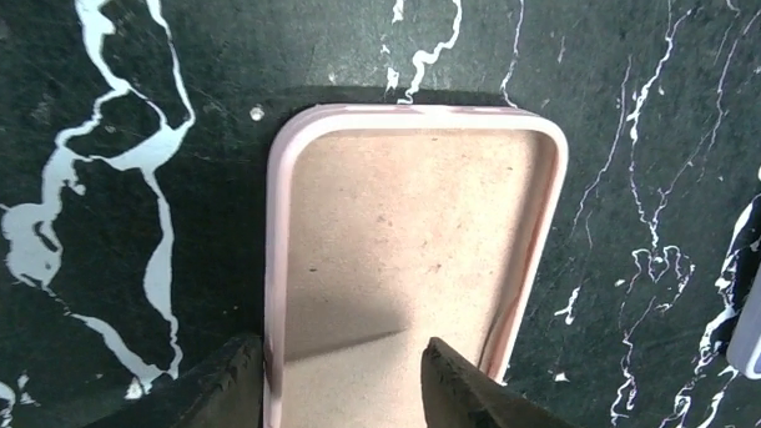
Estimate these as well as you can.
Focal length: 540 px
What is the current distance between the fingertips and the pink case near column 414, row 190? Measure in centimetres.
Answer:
~4.7 centimeters
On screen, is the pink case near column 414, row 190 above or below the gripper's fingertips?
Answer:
above
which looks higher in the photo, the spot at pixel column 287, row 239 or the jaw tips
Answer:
the spot at pixel column 287, row 239
